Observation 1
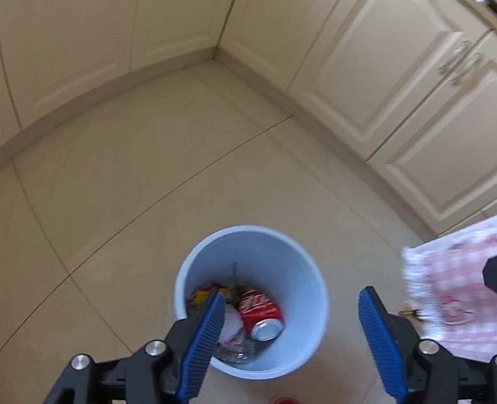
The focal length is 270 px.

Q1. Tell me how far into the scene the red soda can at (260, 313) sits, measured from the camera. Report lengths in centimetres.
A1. around 53.1cm

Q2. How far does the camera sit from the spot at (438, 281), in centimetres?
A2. around 26.6cm

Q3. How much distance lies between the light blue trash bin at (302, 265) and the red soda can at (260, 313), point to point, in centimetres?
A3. around 15.1cm

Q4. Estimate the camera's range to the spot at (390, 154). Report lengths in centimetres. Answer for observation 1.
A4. around 85.3cm

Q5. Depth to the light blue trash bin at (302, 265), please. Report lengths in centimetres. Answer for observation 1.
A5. around 46.6cm

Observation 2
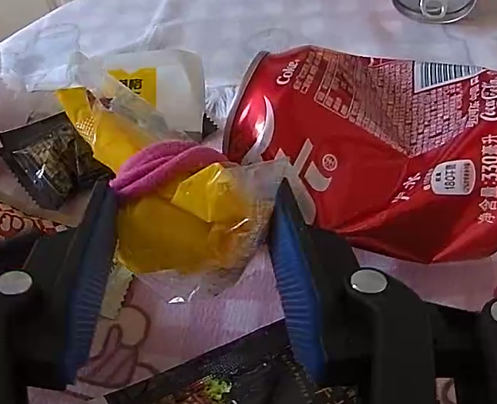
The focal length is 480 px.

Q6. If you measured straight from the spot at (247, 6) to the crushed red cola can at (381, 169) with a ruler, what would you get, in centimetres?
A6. around 18.3cm

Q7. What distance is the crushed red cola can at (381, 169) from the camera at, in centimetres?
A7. around 15.0cm

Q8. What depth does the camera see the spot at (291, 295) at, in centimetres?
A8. around 9.8cm

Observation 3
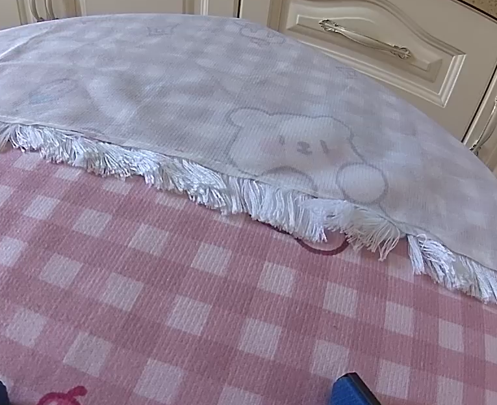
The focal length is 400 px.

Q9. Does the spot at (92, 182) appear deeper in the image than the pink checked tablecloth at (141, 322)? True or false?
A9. true

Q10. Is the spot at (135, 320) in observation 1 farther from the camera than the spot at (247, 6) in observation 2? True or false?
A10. true

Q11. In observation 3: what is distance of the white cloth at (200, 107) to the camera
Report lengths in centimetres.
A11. around 20.3cm

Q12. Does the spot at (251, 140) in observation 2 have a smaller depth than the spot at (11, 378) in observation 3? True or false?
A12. false

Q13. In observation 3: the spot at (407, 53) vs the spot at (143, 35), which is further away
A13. the spot at (407, 53)

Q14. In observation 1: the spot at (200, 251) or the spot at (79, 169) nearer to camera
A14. the spot at (200, 251)

